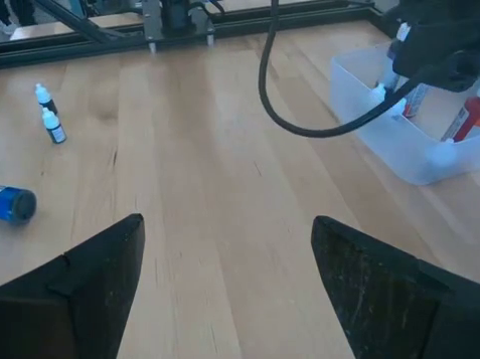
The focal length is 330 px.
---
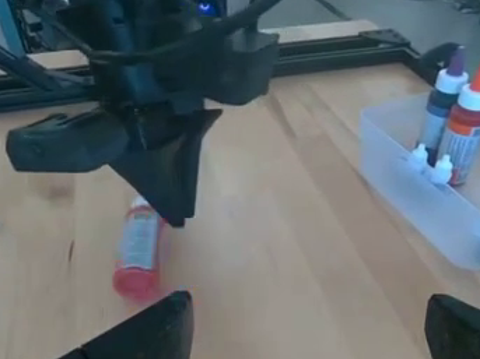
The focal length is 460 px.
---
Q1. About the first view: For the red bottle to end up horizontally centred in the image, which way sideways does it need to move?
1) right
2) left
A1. 2

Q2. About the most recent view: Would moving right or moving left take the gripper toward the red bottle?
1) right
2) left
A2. 2

